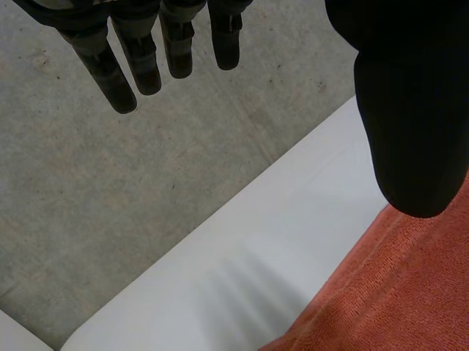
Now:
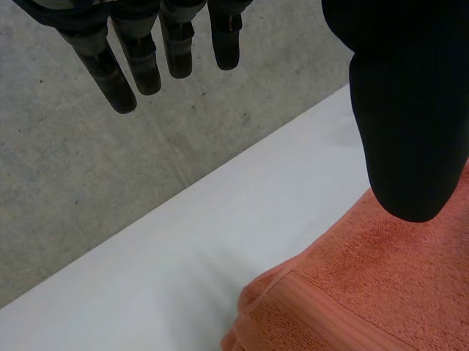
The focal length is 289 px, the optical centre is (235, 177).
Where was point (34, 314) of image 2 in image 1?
[158, 291]
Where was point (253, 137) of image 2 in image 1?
[331, 106]
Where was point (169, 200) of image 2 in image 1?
[257, 178]
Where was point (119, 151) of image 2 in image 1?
[207, 132]
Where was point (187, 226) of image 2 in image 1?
[293, 194]
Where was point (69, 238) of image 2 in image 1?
[171, 222]
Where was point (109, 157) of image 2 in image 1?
[198, 140]
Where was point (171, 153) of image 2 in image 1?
[254, 130]
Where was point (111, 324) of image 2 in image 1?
[249, 289]
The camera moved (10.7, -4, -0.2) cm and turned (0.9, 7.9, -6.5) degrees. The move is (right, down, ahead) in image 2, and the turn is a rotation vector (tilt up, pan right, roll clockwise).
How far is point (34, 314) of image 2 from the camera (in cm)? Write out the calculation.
Same point in image 1: (158, 291)
Lens distortion: small
With the camera's turn undone = (158, 291) rotated by (-0.9, -7.9, 6.5) degrees = (99, 290)
Shift in x = 99 - 34 = 65 px
Pixels from centre = 99 - 235 = -136 px
Depth = (focal length * move right - pixels from centre * move ahead) / shift = (289 * 10.7 - (-136) * (-0.2)) / 65 = (3092.3 - 27.2) / 65 = 3065.1 / 65 = 47.2 cm
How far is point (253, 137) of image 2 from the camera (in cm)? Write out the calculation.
Same point in image 1: (331, 106)
Lens distortion: small
With the camera's turn undone = (331, 106) rotated by (-0.9, -7.9, 6.5) degrees = (295, 122)
Shift in x = 295 - 253 = 42 px
Pixels from centre = 295 - 235 = 60 px
Depth = (focal length * move right - pixels from centre * move ahead) / shift = (289 * 10.7 - 60 * (-0.2)) / 42 = (3092.3 - (-12)) / 42 = 3104.3 / 42 = 73.9 cm
